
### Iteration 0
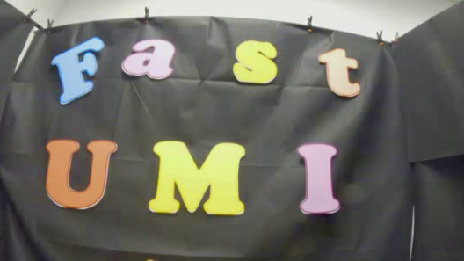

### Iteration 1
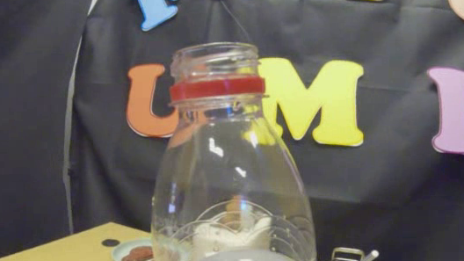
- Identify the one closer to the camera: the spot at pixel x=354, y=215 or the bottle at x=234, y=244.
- the bottle at x=234, y=244
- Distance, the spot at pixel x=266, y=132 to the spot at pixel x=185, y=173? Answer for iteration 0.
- roughly 35.2 cm
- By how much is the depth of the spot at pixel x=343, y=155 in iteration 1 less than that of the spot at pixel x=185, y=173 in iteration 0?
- 29.4 cm
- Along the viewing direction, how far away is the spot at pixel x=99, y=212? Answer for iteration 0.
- roughly 97.3 cm
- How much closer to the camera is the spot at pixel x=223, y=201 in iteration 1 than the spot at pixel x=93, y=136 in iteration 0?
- 102.7 cm
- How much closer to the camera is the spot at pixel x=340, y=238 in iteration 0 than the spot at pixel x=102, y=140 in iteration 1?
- 14.0 cm
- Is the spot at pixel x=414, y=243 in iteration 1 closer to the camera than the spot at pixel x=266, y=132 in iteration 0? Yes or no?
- yes
